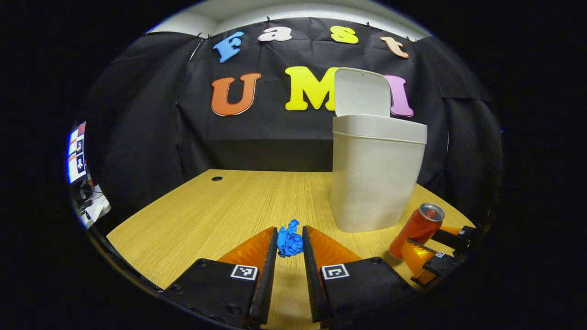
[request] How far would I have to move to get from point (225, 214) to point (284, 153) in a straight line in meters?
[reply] 0.413 metres
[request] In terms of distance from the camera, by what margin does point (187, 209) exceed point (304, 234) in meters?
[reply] 0.261 metres
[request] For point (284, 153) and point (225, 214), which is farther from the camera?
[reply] point (284, 153)
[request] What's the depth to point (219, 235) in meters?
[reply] 0.295 metres
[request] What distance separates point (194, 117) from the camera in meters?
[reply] 0.614 metres
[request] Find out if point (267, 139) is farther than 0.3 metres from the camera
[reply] yes
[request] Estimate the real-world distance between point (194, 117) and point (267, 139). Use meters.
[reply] 0.436 metres
